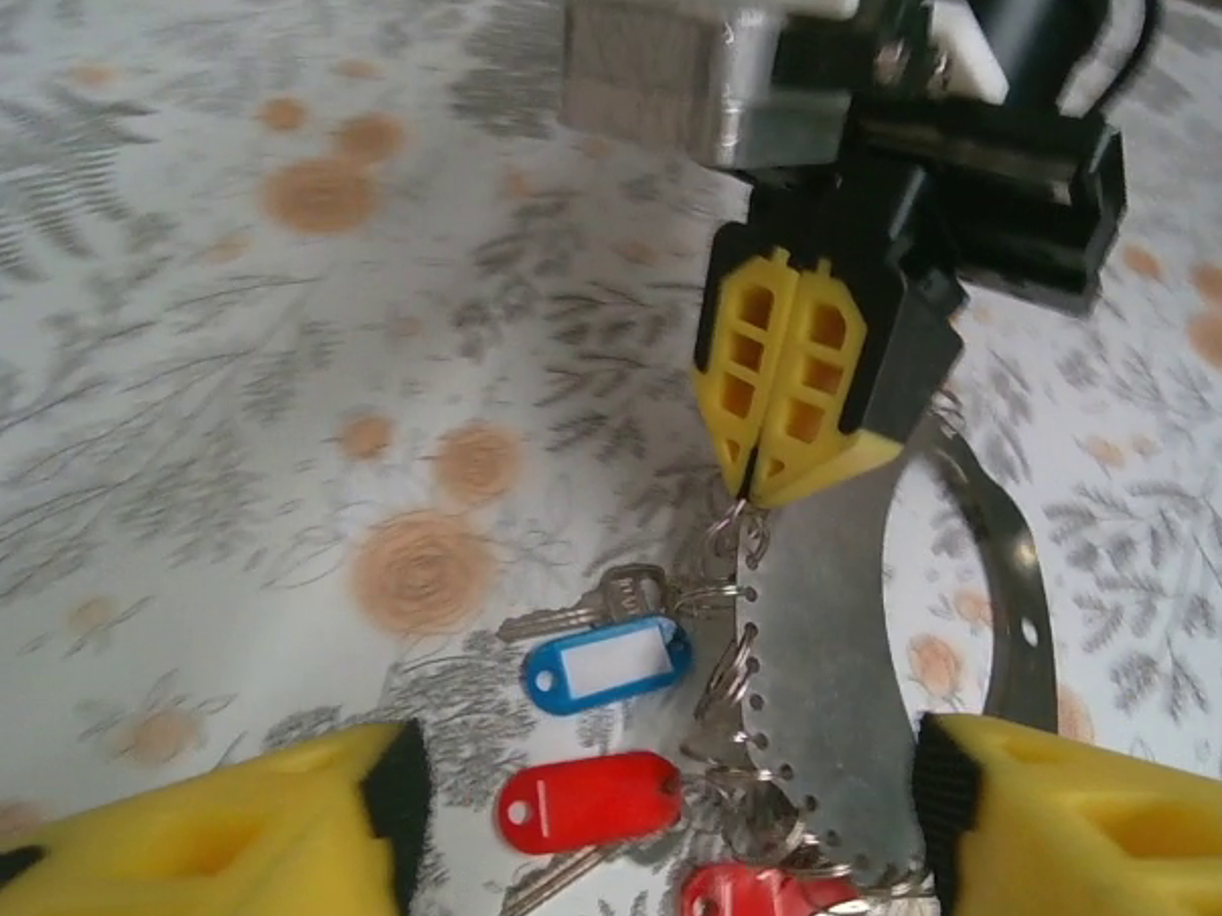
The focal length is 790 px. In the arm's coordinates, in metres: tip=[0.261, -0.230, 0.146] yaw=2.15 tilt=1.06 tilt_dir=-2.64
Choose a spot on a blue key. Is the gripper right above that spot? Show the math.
Blue key: pixel (604, 665)
Where the gripper would land: (602, 889)
Gap right in the image ~ -0.002 m
Gap up in the image ~ 0.057 m
Image right, in the arm's axes = (cos(yaw), sin(yaw)) = (cos(2.15), sin(2.15)) = (-0.547, 0.837)
Image up, in the arm's axes = (-sin(yaw), cos(yaw)) = (-0.837, -0.547)
Move = gap right * image right + gap up * image up = -0.002 * (-0.547, 0.837) + 0.057 * (-0.837, -0.547) = (-0.047, -0.033) m
New position = tip + move = (0.261, -0.230) + (-0.047, -0.033) = (0.214, -0.263) m
Distance to move = sqrt((-0.047)**2 + (-0.033)**2) = 0.057 m
Lined up (within 0.02 m)? 0.057 >= 0.02, so no
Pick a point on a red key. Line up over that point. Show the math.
Red key: pixel (564, 807)
Where the gripper would land: (602, 889)
Gap right in the image ~ -0.011 m
Gap up in the image ~ 0.018 m
Image right, in the arm's axes = (cos(yaw), sin(yaw)) = (cos(2.15), sin(2.15)) = (-0.547, 0.837)
Image up, in the arm's axes = (-sin(yaw), cos(yaw)) = (-0.837, -0.547)
Move = gap right * image right + gap up * image up = -0.011 * (-0.547, 0.837) + 0.018 * (-0.837, -0.547) = (-0.009, -0.019) m
New position = tip + move = (0.261, -0.230) + (-0.009, -0.019) = (0.252, -0.249) m
Distance to move = sqrt((-0.009)**2 + (-0.019)**2) = 0.021 m
Lined up already (within 0.02 m)? 0.021 >= 0.02, so no
